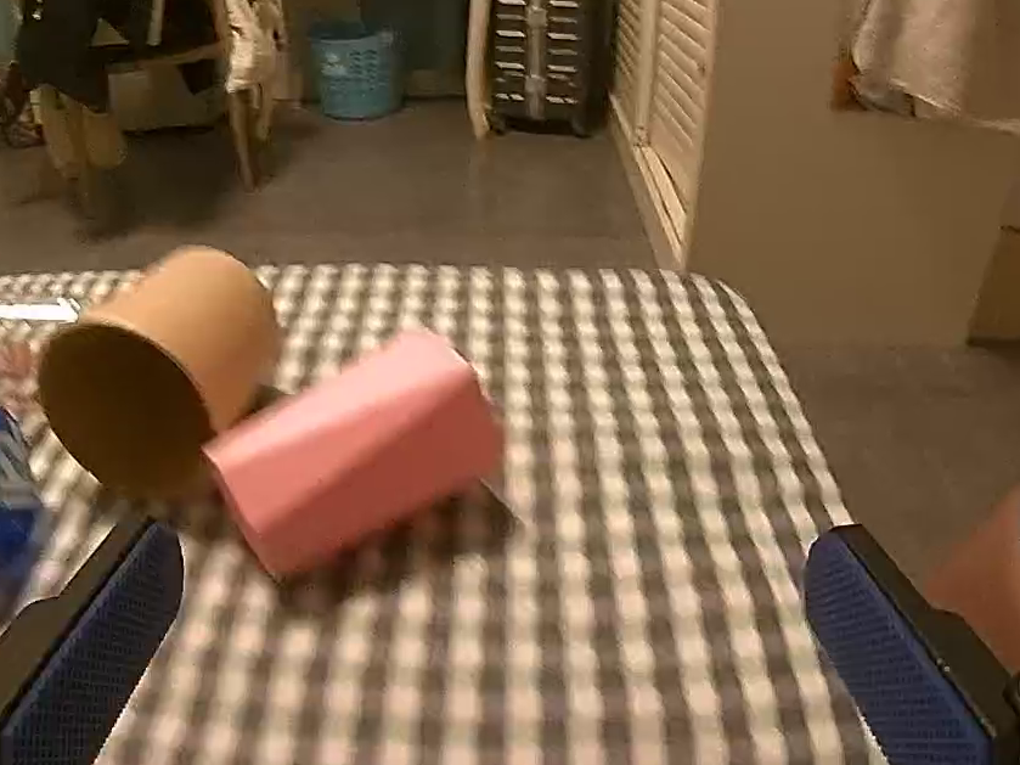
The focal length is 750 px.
What's the physical length of the pink box at pixel [399, 432]? Answer in a sentence.
The estimate for the length of the pink box at pixel [399, 432] is 3.7 inches.
Before I do anything, I need to know how wide the pink box at pixel [399, 432] is. Answer in a sentence.
In reality, the pink box at pixel [399, 432] is 2.2 inches wide.
Checking: how far is the pink box at pixel [399, 432] from my camera right now? Answer in a sentence.
The camera is separated from the pink box at pixel [399, 432] by 9.8 inches.
